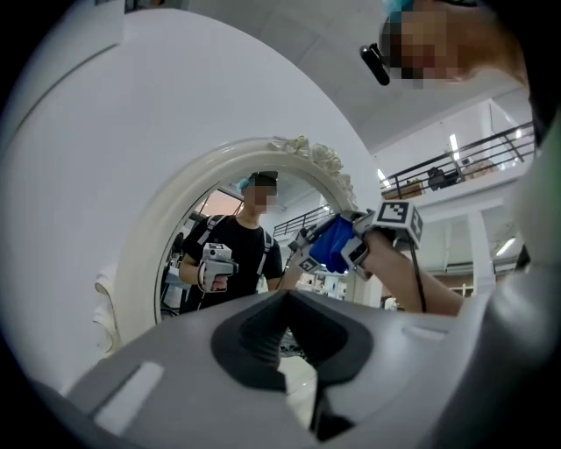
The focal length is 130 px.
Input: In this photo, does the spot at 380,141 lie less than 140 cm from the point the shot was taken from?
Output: No.
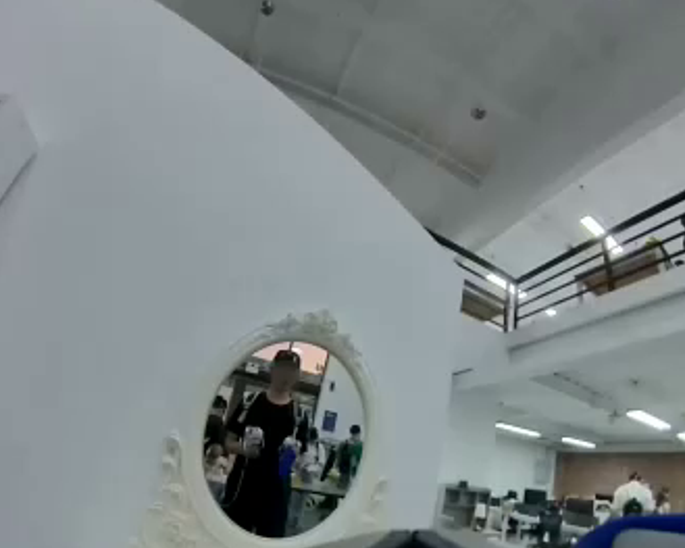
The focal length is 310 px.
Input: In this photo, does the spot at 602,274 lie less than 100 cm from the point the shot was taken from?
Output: No.
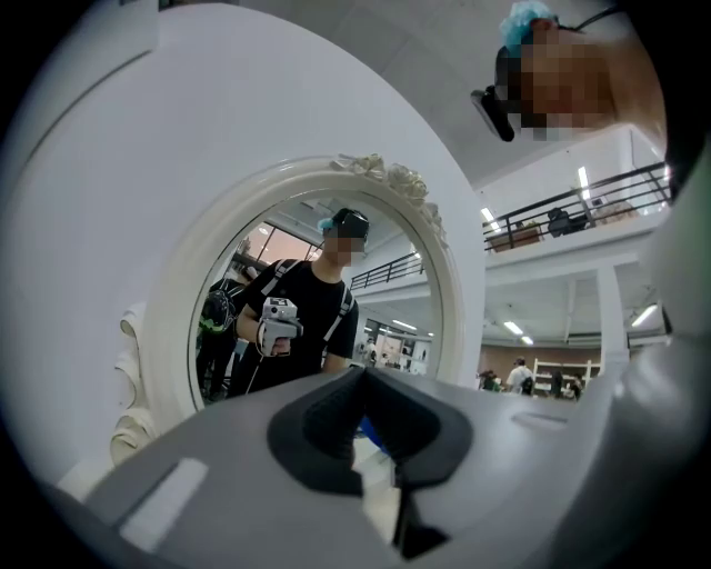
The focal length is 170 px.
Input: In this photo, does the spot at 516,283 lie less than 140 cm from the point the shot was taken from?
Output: No.
